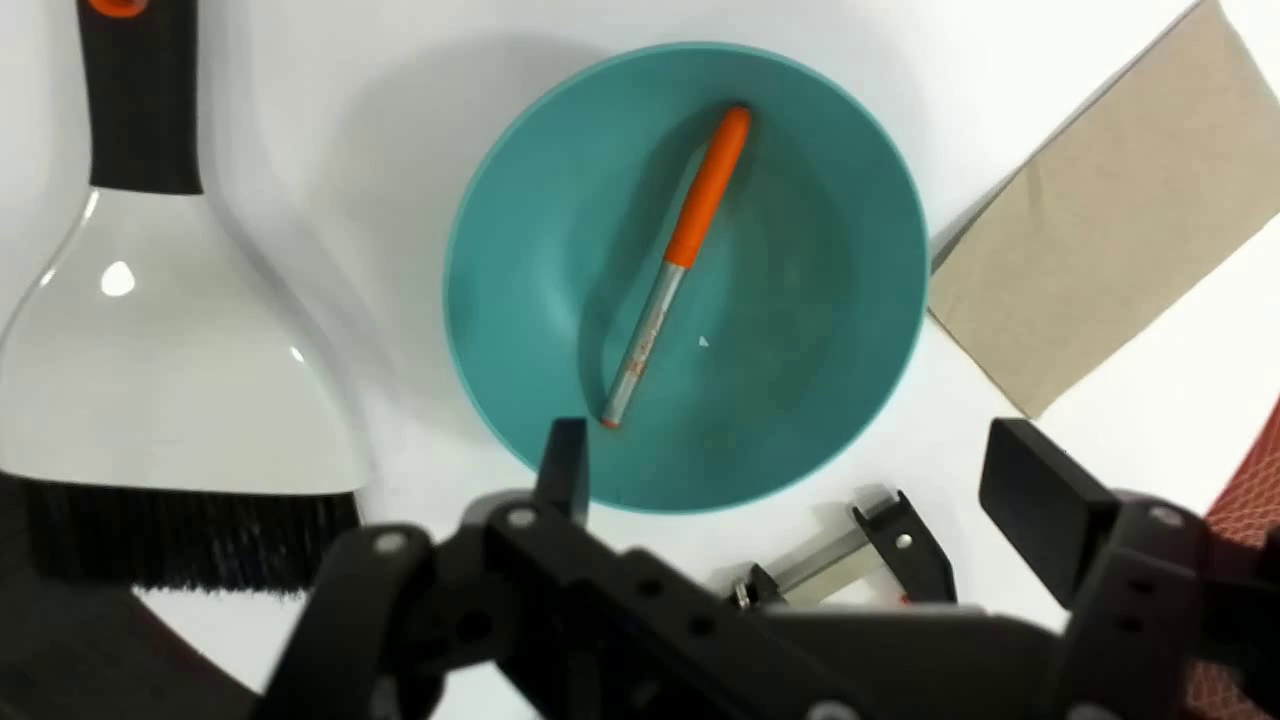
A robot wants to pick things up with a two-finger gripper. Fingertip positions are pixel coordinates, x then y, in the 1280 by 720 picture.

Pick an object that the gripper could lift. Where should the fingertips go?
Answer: [[860, 602], [874, 486]]

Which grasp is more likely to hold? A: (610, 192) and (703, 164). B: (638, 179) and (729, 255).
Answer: B

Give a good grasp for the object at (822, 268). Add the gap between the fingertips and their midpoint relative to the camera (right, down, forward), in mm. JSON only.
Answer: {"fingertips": [[624, 265], [715, 249]], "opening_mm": 39, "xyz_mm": [11, -45, 312]}

